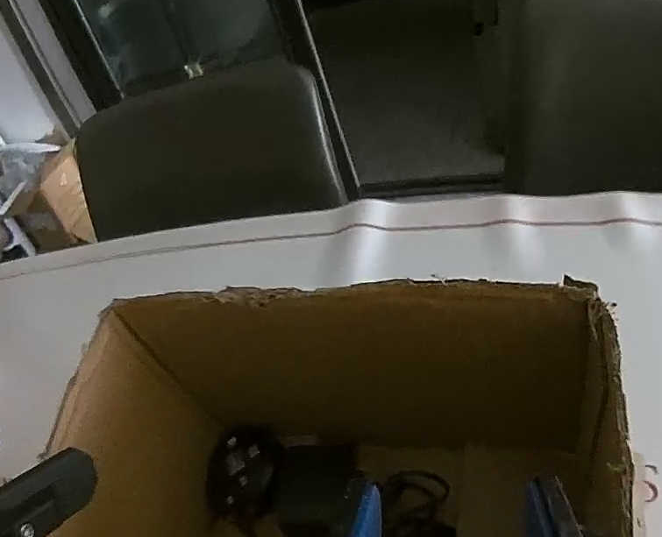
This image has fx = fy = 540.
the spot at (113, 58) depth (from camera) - 60 in
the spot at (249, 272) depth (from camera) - 19 in
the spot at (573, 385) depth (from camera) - 9 in
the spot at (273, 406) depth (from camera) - 12 in
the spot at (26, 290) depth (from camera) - 24 in
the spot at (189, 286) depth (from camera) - 20 in
